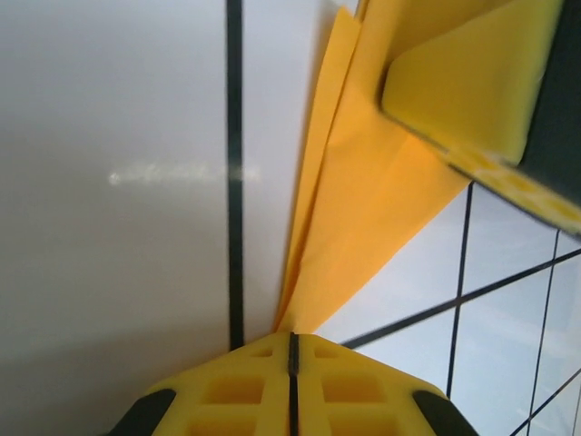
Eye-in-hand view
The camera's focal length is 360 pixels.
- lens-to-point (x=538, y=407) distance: 22.6cm
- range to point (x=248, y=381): 7.1cm
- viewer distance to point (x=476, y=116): 7.7cm
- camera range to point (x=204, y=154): 7.4cm
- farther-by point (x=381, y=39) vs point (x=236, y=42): 2.1cm
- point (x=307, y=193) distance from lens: 9.1cm
